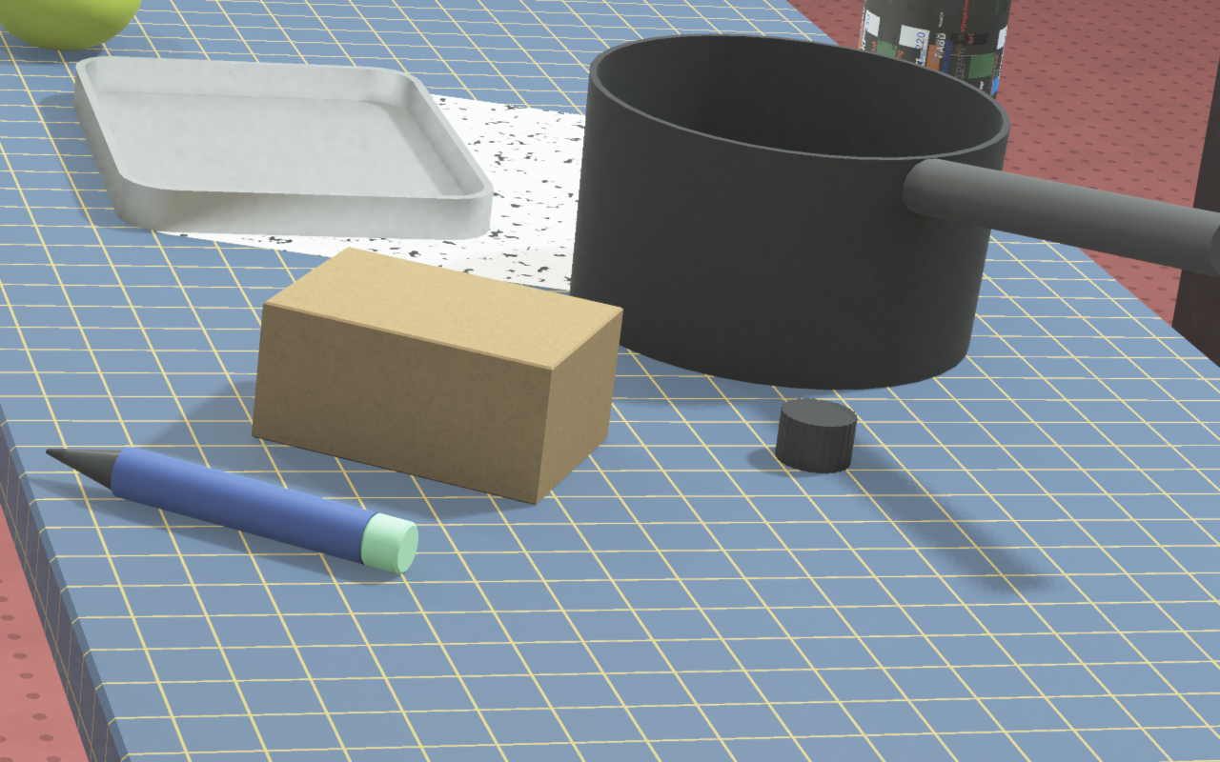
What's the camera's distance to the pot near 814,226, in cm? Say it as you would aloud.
one hundred forty-two centimetres

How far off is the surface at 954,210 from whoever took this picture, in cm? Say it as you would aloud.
one hundred forty centimetres

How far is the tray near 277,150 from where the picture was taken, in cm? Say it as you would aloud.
one hundred sixty-four centimetres

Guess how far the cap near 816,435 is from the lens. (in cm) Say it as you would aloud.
one hundred thirty-six centimetres

